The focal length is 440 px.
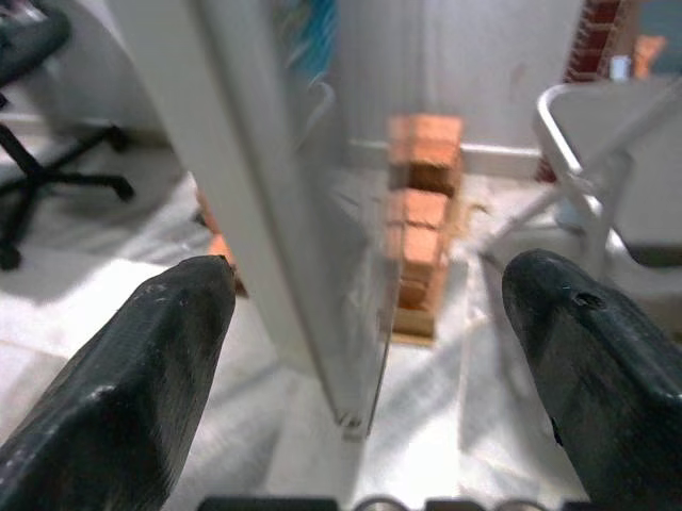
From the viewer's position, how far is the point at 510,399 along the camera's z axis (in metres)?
0.78

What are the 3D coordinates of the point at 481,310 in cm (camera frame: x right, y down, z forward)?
(28.3, 11.6, 89.7)

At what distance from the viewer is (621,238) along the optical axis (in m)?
0.48

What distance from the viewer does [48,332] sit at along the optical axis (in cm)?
101.2

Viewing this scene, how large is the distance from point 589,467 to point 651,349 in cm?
2.4

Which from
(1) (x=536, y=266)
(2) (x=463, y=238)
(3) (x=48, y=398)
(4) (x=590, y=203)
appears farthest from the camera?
(2) (x=463, y=238)

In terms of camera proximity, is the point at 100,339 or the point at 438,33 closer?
the point at 100,339

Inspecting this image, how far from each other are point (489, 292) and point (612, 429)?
35.43 inches

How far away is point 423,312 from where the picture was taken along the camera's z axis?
849 millimetres

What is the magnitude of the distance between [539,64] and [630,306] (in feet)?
3.37

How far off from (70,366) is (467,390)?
0.82 m

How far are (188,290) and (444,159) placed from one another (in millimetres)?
917

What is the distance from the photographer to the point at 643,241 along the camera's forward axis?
1.551 feet

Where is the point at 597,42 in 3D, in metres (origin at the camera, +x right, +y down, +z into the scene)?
(0.501, -0.422, 0.852)

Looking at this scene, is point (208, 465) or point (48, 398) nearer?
point (48, 398)

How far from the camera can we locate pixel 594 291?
75 millimetres

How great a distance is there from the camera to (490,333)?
0.86 meters

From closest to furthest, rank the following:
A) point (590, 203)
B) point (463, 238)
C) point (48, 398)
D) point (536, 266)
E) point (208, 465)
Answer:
point (48, 398), point (536, 266), point (590, 203), point (208, 465), point (463, 238)

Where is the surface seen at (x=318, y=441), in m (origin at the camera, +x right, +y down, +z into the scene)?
(-0.048, 0.335, 0.772)

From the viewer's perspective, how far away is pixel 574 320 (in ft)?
0.24

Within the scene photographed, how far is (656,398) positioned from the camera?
5.7 centimetres

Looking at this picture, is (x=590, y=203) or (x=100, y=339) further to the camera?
(x=590, y=203)

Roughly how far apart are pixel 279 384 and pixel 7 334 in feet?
2.30
